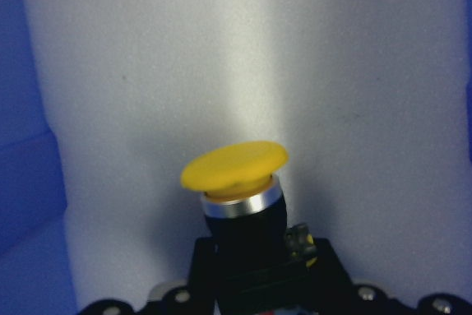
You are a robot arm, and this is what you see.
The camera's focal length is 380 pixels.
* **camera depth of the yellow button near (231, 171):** 13.6 cm
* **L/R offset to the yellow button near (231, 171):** left: 1.3 cm
